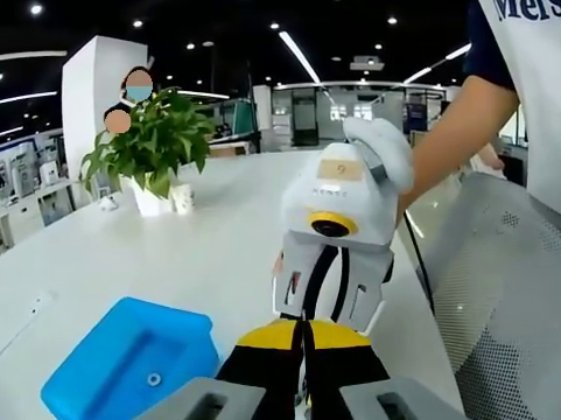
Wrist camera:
[INFO] foreground pick, point (313, 79) vs point (294, 324): point (294, 324)
[INFO] depth of point (385, 177): 14.3 centimeters
[INFO] point (304, 412) depth: 14.9 centimeters
[INFO] point (110, 197) z distance from camera: 76.9 centimeters
[INFO] viewer distance to point (249, 83): 183.7 centimeters
[INFO] point (471, 256) distance from lens: 22.5 centimeters
[INFO] straight-line distance point (385, 177) to point (471, 256): 19.6 centimeters
[INFO] 3D dist point (304, 412) to point (110, 197): 93.1 centimeters
